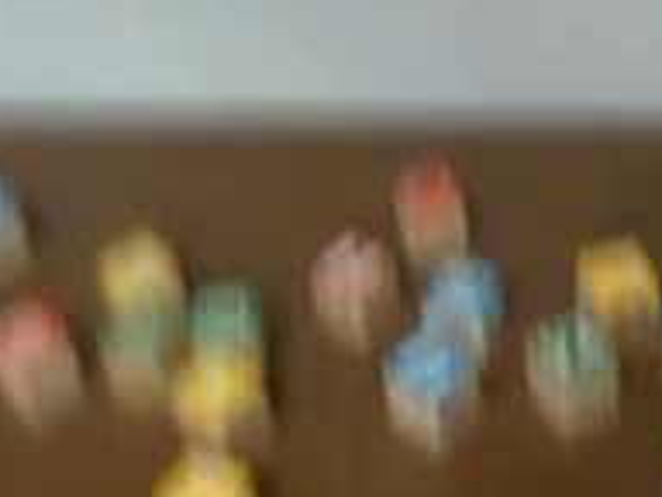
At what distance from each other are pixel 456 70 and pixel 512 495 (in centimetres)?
27.4

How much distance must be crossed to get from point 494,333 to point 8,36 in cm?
35.8

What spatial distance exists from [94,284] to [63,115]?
16.5cm

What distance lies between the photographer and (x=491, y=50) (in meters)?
0.630

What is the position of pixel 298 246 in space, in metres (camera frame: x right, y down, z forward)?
(-0.015, -0.001, 0.598)

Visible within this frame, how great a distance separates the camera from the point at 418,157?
0.640 metres

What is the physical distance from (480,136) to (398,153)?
0.049 meters

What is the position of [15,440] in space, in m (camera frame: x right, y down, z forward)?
(-0.140, 0.087, 0.527)

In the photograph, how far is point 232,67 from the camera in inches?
26.52

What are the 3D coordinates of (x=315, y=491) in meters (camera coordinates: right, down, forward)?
(-0.005, 0.104, 0.481)

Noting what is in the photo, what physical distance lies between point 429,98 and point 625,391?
0.238 m

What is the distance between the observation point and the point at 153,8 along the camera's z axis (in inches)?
25.93

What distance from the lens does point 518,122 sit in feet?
2.138

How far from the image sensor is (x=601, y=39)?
0.611 meters

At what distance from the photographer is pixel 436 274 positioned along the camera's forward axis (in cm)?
56.5

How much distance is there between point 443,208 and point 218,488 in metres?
0.189

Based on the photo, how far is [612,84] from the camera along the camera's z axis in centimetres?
62.9

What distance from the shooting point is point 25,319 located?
0.587 meters

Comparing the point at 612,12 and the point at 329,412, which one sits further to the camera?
the point at 612,12

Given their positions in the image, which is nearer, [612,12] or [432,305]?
[432,305]
